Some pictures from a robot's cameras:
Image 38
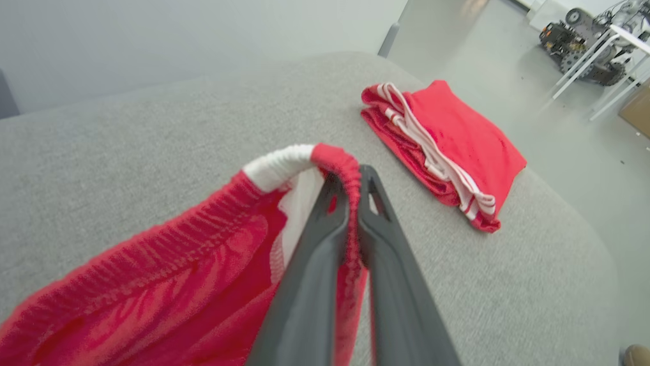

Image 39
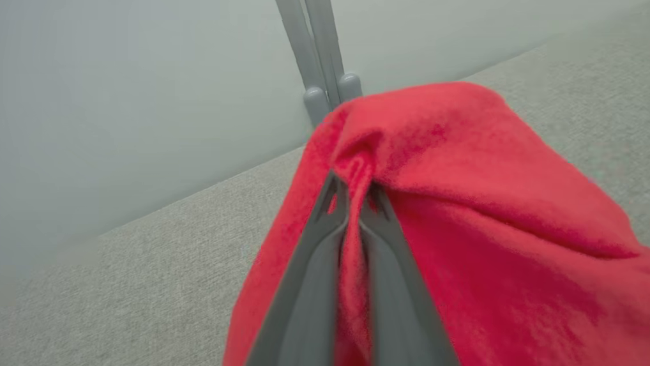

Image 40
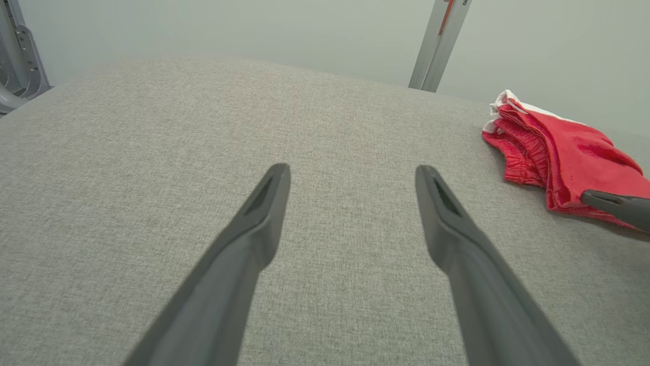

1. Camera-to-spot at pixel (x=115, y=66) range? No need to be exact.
16 in
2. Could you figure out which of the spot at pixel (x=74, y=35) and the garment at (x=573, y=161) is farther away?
The spot at pixel (x=74, y=35)
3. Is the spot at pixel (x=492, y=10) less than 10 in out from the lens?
Nope
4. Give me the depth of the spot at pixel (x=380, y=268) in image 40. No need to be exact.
8 in
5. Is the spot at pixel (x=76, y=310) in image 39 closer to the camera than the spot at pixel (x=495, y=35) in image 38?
Yep
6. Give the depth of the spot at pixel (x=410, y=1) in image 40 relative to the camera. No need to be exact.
25 in
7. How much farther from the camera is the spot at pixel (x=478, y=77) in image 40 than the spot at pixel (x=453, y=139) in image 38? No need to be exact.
16 in
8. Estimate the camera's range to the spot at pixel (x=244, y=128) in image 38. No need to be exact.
11 in
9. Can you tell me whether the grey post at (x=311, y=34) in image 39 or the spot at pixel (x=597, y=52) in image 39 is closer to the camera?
The spot at pixel (x=597, y=52) in image 39
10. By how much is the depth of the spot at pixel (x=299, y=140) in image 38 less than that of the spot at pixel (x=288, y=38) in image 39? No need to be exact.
6 in
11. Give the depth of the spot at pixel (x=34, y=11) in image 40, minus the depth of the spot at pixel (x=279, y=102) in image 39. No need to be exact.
8 in
